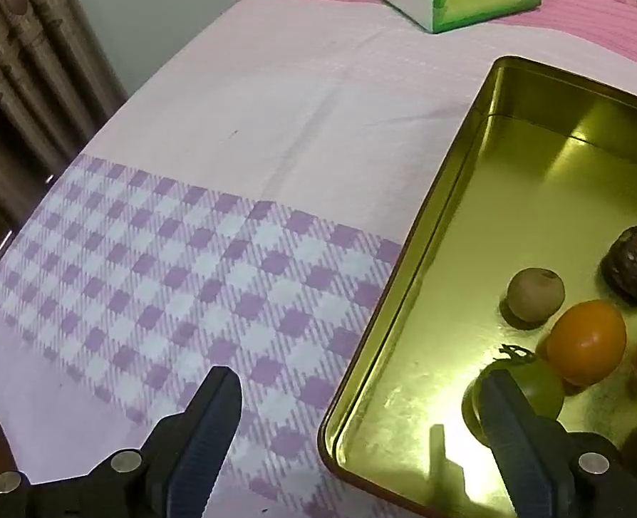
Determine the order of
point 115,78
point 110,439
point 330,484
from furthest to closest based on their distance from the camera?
point 115,78, point 110,439, point 330,484

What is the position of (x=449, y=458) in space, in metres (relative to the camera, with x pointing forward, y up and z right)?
(0.163, -0.083, 0.053)

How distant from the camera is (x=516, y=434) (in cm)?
8.2

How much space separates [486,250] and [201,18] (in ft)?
2.33

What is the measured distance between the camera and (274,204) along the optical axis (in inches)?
9.58

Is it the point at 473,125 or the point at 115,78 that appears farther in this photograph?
the point at 115,78

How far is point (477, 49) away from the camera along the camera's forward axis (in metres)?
0.30

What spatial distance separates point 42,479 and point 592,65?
46.8 cm

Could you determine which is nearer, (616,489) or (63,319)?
(616,489)

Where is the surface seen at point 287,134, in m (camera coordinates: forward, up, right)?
(0.272, 0.079, -0.020)

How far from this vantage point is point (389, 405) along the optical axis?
179 millimetres

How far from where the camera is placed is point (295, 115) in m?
0.28

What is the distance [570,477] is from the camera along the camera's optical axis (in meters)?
0.07

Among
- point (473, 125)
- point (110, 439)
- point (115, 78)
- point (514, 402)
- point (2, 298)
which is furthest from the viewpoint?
point (115, 78)

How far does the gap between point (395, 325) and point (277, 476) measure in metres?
0.09

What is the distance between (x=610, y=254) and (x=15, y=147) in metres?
1.10

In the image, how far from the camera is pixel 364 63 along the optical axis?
0.30 metres

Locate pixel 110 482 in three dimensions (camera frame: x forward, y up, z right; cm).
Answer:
(6.8, -4.1, -4.0)

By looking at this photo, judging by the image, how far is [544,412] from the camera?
0.466 feet

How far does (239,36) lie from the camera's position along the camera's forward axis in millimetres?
352

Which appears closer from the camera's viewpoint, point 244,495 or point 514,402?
point 514,402

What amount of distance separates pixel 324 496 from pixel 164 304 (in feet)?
0.42

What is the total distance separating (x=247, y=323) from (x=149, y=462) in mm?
135
